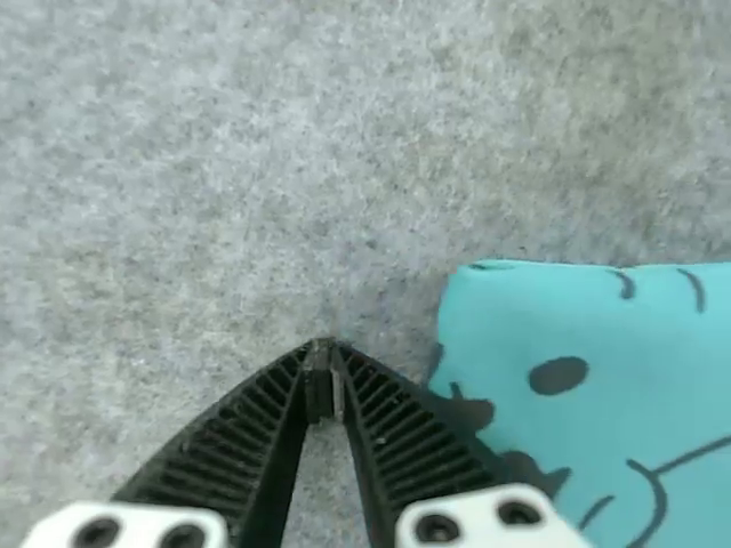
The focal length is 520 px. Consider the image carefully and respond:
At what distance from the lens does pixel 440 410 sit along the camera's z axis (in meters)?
0.097

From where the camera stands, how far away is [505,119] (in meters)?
0.113

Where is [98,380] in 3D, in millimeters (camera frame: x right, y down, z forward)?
(-56, 24, 116)

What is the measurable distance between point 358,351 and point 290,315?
0.017 meters

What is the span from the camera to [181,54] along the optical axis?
0.348 ft

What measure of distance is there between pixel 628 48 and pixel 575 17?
0.014m

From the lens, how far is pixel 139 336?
0.376ft

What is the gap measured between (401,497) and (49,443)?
8.4cm

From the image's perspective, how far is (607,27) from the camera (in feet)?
0.369

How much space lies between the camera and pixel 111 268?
0.112 m

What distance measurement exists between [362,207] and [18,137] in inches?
2.83

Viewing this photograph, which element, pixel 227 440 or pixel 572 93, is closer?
pixel 227 440

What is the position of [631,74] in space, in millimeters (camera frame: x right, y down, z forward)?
(61, -43, 114)

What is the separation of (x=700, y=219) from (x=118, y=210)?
13.0cm

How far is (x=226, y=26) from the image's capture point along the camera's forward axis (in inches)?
4.17

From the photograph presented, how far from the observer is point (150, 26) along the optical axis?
105 millimetres

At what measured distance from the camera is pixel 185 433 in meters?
0.093

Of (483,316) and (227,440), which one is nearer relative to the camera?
(227,440)

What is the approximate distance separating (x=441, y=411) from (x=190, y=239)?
0.206ft

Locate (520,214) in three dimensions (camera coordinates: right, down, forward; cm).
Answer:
(3.8, -1.3, 11.7)
